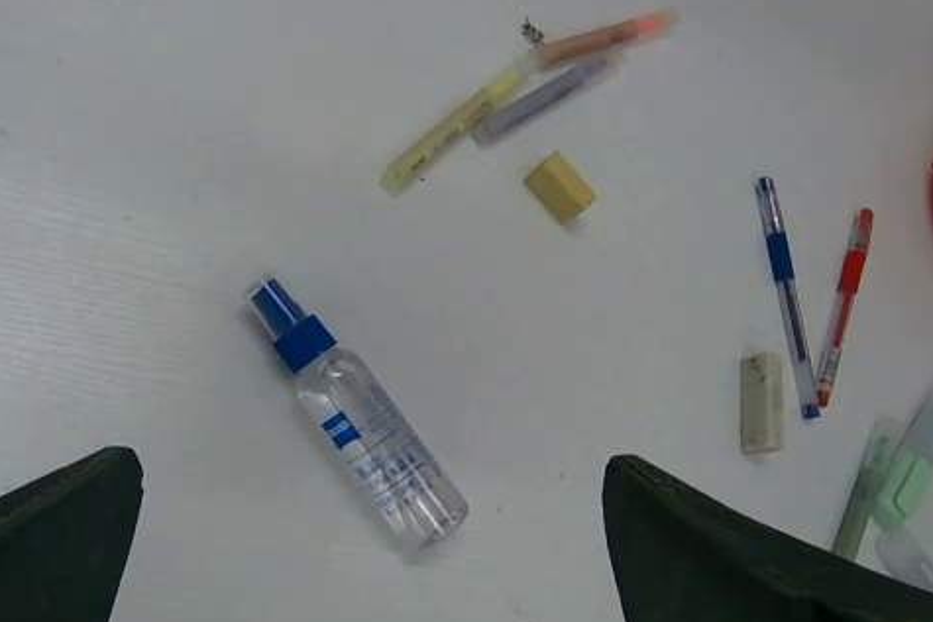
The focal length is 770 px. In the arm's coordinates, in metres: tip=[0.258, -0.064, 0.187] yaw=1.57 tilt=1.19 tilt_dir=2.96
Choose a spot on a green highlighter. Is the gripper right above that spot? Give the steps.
Green highlighter: at (910, 469)
Where the gripper would land: (206, 527)
Gap right in the image ≈ 0.403 m
Gap up in the image ≈ 0.045 m
Image right, in the arm's axes = (cos(yaw), sin(yaw)) = (cos(1.57), sin(1.57)) = (0.001, 1.000)
Image up, in the arm's axes = (-sin(yaw), cos(yaw)) = (-1.000, 0.001)
Move = gap right × image right + gap up × image up = 0.403 × (0.001, 1.000) + 0.045 × (-1.000, 0.001) = (-0.045, 0.403) m
New position = tip + move = (0.258, -0.064) + (-0.045, 0.403) = (0.213, 0.339) m
Distance to move = √((-0.045)² + 0.403²) = 0.406 m
Lined up (within 0.02 m)? 0.406 ≥ 0.02, so no
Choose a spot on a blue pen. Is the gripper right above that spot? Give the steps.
Blue pen: at (770, 214)
Where the gripper would land: (206, 527)
Gap right in the image ≈ 0.321 m
Gap up in the image ≈ 0.196 m
Image right, in the arm's axes = (cos(yaw), sin(yaw)) = (cos(1.57), sin(1.57)) = (0.001, 1.000)
Image up, in the arm's axes = (-sin(yaw), cos(yaw)) = (-1.000, 0.001)
Move = gap right × image right + gap up × image up = 0.321 × (0.001, 1.000) + 0.196 × (-1.000, 0.001) = (-0.196, 0.321) m
New position = tip + move = (0.258, -0.064) + (-0.196, 0.321) = (0.062, 0.257) m
Distance to move = √((-0.196)² + 0.321²) = 0.376 m
Lined up (within 0.02 m)? 0.376 ≥ 0.02, so no
